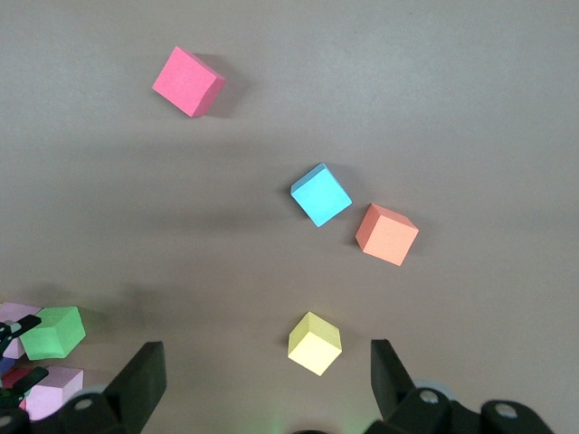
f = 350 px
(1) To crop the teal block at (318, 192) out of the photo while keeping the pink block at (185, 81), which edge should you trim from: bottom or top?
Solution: bottom
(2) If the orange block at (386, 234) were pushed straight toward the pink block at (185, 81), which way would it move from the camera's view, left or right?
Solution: left
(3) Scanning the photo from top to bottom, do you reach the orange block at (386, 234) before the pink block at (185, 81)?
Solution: no
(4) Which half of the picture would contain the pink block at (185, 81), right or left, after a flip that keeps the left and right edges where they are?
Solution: left
